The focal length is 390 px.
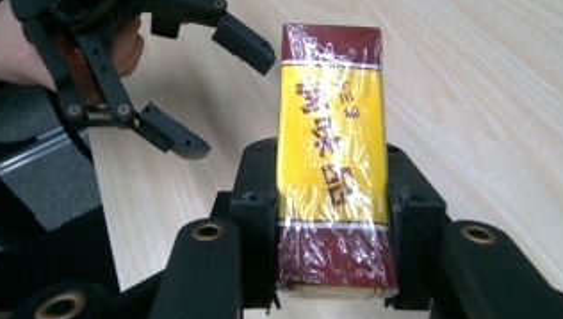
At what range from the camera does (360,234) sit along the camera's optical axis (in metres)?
0.079

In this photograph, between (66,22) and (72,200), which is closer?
(66,22)

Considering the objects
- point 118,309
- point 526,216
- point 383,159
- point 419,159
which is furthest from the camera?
point 419,159

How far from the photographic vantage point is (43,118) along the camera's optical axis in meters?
1.250

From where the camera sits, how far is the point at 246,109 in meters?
0.302

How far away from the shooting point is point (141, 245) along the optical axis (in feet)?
0.857

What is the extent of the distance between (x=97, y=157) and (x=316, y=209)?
0.272 m

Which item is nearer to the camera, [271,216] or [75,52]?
[271,216]

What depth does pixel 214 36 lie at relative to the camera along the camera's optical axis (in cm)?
23.6

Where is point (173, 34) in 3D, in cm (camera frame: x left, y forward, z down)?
(7.1, 25.1, -8.2)

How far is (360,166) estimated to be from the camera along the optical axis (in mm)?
84

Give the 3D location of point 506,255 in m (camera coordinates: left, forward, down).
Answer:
(-0.037, 0.064, 0.016)

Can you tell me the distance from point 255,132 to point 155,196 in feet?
0.280

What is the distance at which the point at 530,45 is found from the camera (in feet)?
0.912

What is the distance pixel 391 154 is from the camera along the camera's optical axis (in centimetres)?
9.5

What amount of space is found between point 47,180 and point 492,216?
48.19 inches

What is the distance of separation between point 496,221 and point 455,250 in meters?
0.185

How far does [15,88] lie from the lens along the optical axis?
1.355m

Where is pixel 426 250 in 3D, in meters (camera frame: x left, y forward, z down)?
(-0.028, 0.076, 0.018)

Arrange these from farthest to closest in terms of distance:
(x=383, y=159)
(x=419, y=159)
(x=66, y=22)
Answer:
(x=419, y=159), (x=66, y=22), (x=383, y=159)

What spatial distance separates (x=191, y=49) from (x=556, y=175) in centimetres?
29.6

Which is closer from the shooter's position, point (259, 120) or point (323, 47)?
point (323, 47)

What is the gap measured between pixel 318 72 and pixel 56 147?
1.309 m
